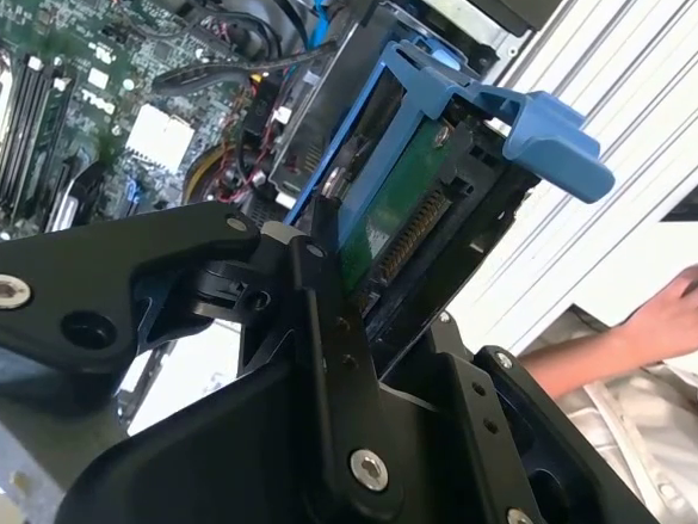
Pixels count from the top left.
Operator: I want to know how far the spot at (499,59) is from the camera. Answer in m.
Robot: 0.232
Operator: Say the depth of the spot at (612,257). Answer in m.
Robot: 0.478
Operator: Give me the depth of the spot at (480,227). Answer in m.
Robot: 0.103
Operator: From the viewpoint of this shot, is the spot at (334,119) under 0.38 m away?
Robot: Yep.
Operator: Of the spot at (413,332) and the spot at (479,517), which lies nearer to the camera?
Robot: spot at (479,517)
